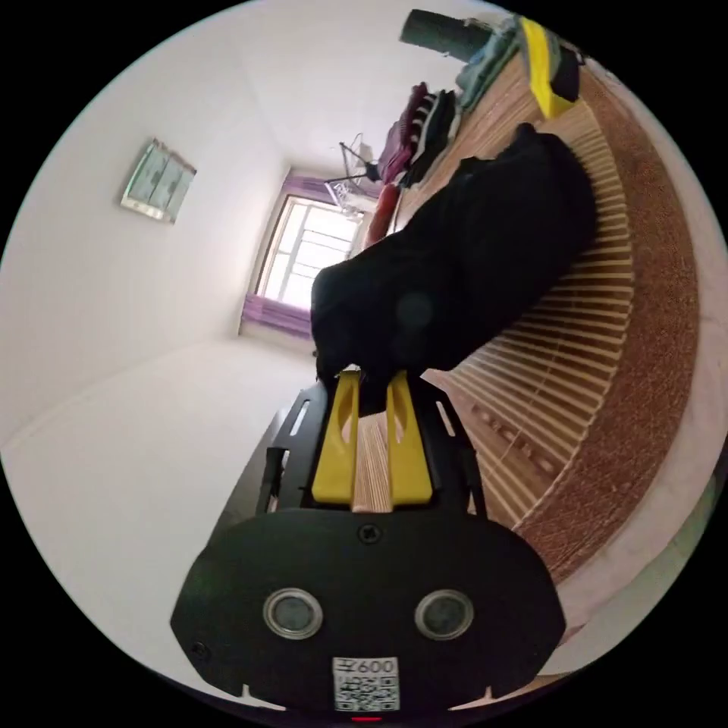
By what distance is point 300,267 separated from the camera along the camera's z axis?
4522mm

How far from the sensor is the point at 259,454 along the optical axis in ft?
5.447

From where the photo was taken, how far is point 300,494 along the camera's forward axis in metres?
0.062

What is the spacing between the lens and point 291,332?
470.1cm

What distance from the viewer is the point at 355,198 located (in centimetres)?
285.3

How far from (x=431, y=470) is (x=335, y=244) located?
5.326m

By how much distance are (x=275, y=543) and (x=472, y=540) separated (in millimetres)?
52

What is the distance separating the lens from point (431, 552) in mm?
41

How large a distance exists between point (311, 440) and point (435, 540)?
5.7 cm

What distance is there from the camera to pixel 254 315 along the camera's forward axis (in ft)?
14.698

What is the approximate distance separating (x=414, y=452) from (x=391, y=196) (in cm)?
182.7

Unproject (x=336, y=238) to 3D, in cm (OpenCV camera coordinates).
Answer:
(-74.2, -303.7, 439.7)

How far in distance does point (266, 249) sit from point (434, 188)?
15.479 feet

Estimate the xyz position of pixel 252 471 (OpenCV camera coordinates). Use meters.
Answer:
(-0.922, 0.809, 1.450)

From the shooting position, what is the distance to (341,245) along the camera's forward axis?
4466 millimetres

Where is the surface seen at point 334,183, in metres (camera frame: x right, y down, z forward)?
(-0.506, -2.738, 2.434)

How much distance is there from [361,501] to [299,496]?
0.507 m

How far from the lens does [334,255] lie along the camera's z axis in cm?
452.8
